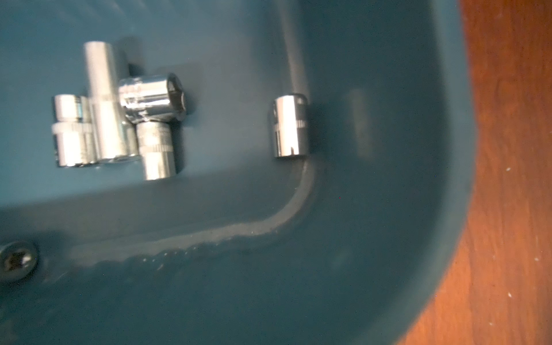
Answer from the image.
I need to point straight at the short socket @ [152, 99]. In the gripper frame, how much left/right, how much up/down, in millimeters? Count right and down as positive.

[-53, -76]

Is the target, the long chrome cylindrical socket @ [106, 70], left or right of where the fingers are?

left

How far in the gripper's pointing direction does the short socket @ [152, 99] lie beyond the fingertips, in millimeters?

27

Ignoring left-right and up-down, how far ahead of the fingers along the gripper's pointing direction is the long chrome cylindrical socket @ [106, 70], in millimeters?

35

